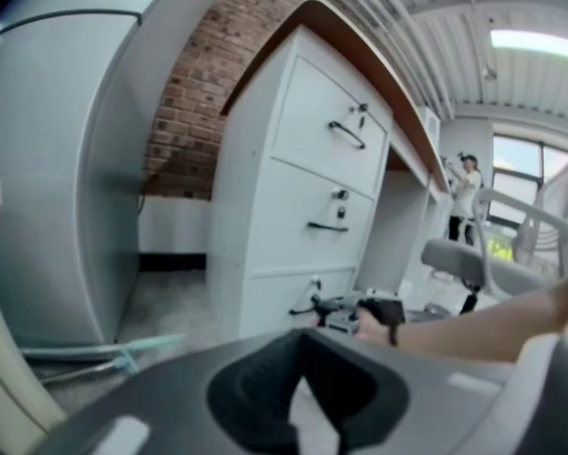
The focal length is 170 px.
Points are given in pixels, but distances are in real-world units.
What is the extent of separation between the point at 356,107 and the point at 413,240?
2.290ft

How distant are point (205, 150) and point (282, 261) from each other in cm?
72.9

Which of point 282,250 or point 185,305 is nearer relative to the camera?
point 282,250

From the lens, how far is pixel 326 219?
1.039 ft

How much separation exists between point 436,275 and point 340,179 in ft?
7.349

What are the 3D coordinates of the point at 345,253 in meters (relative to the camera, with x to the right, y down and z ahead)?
(0.146, 0.060, 0.375)

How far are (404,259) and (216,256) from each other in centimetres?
84.1

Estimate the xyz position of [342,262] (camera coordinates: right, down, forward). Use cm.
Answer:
(13.8, 8.2, 37.6)

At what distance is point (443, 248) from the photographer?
332 millimetres

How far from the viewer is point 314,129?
258 mm

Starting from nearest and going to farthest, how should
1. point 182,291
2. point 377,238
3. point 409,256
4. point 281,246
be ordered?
1. point 281,246
2. point 182,291
3. point 409,256
4. point 377,238

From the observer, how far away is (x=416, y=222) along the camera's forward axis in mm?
685

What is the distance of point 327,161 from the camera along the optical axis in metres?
0.287

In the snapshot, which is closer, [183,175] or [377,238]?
[183,175]

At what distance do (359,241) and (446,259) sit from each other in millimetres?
245

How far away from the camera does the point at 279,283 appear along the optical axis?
0.287m

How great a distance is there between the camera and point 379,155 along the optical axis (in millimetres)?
375

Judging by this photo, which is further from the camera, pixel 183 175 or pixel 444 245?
pixel 183 175

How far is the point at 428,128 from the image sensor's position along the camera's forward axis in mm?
1329

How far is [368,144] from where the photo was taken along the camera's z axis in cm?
34.1

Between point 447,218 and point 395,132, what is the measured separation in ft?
5.601

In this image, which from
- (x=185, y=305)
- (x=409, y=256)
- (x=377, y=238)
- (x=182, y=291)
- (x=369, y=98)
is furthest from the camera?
(x=377, y=238)

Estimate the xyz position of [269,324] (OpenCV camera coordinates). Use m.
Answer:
(-0.032, 0.190, 0.296)
